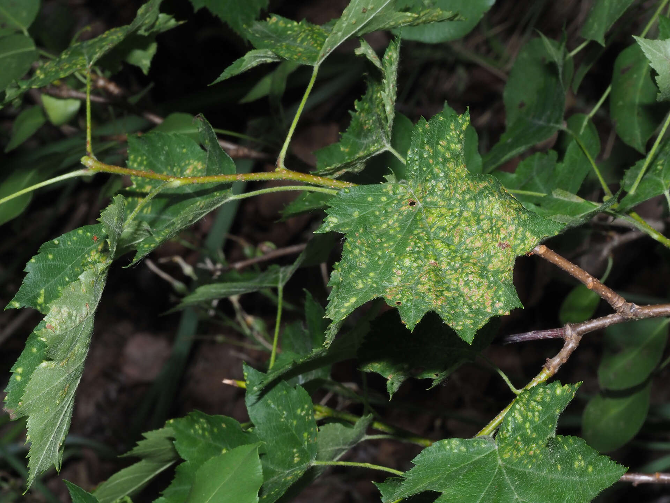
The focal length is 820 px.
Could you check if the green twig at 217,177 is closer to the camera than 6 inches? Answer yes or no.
no
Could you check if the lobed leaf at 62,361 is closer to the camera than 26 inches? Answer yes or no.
yes
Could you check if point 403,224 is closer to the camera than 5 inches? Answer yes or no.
no
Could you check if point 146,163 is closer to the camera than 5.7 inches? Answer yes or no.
no
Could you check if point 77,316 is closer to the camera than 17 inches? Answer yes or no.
yes
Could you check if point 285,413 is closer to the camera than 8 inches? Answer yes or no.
no
